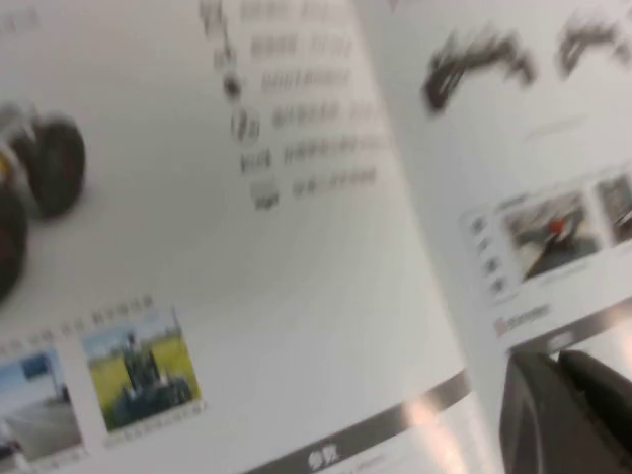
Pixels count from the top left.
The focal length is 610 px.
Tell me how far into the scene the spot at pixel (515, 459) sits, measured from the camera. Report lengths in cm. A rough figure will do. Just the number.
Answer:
10
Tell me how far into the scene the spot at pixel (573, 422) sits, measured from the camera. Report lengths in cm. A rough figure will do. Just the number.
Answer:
8
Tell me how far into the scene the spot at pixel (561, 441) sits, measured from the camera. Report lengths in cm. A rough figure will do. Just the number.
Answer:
8
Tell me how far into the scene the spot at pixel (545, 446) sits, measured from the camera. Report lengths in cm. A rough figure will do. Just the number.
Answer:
8
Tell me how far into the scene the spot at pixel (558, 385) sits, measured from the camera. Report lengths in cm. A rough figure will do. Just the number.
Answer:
10
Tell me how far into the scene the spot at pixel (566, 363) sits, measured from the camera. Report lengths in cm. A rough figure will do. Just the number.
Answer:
11
